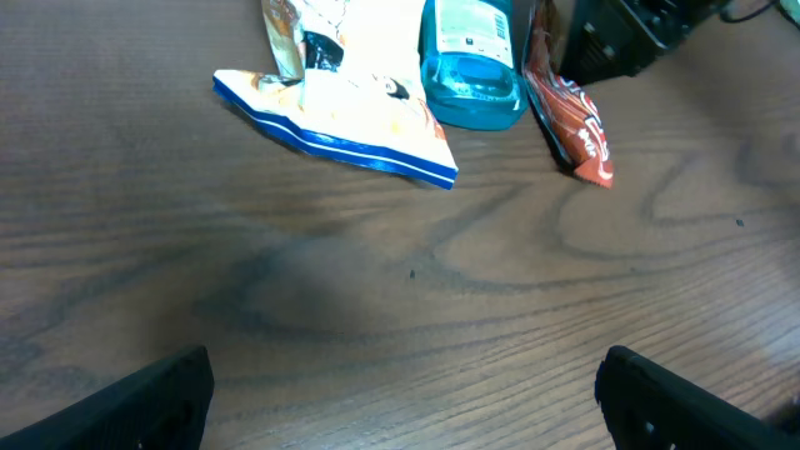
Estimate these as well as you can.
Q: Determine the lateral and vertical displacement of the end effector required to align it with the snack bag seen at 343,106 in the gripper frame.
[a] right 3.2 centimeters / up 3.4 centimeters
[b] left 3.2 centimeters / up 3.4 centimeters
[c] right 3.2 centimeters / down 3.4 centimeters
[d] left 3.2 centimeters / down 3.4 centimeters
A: b
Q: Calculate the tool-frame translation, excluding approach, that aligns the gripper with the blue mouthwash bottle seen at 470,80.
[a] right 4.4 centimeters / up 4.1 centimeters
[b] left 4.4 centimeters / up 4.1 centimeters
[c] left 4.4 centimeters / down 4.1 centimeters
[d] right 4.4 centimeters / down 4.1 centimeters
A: a
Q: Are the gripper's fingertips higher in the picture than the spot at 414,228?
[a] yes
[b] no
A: b
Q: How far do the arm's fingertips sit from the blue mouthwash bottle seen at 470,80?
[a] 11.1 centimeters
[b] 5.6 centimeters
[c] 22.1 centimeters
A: c
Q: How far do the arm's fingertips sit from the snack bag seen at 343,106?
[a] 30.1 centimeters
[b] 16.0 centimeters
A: b
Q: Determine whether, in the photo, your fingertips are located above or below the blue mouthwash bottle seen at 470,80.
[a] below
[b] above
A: a
